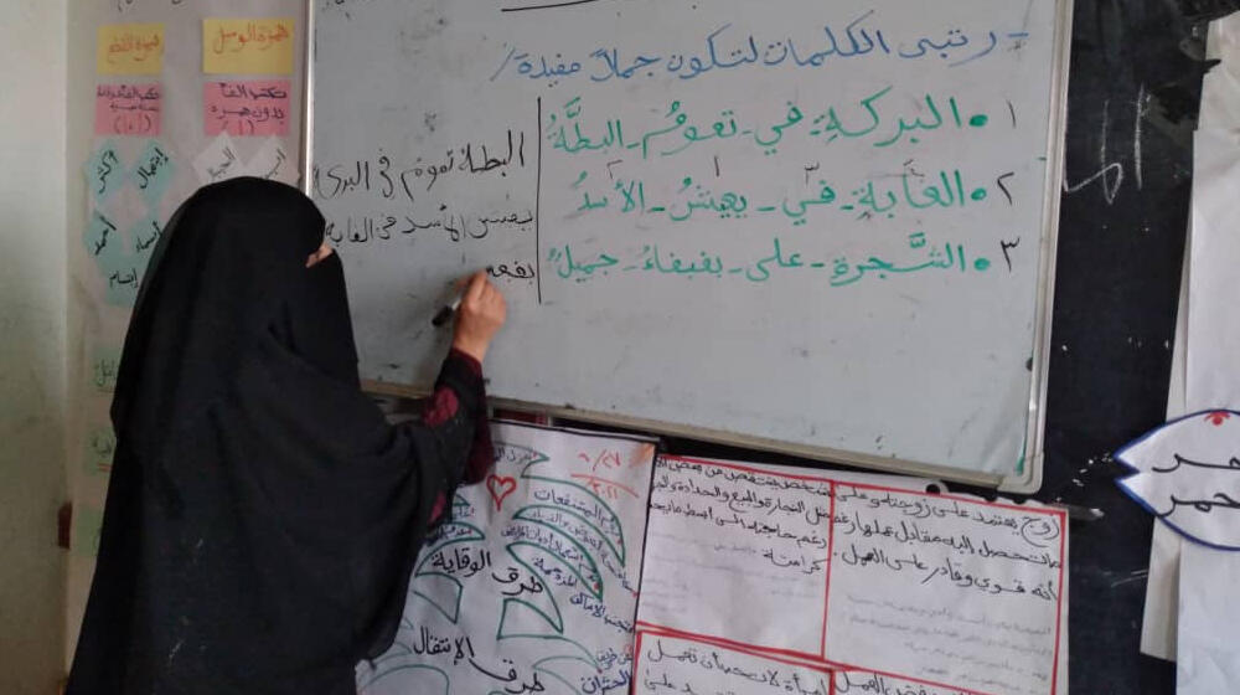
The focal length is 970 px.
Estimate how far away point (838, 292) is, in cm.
139.8
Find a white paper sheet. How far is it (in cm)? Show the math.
Pixel: (1163, 535)
Endpoints: (1160, 658), (1189, 222)
Span in pixels = √((1189 − 1160)² + (658 − 222)²) = 437 px
Real span ≈ 58.4 cm
Depth = focal length × real span / span in pixels = 970 × 58.4 / 437 = 129.6 cm
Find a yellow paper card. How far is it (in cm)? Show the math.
Pixel: (247, 46)
Endpoints: (202, 46), (293, 44)
Span in pixels = √((293 − 202)² + (46 − 44)²) = 91 px
Real span ≈ 17.7 cm
Depth = focal length × real span / span in pixels = 970 × 17.7 / 91 = 188.7 cm
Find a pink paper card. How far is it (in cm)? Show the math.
Pixel: (247, 107)
Endpoints: (203, 108), (289, 107)
Span in pixels = √((289 − 203)² + (108 − 107)²) = 86 px
Real span ≈ 16.8 cm
Depth = focal length × real span / span in pixels = 970 × 16.8 / 86 = 189.5 cm
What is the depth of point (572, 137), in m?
1.555
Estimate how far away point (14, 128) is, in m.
2.034
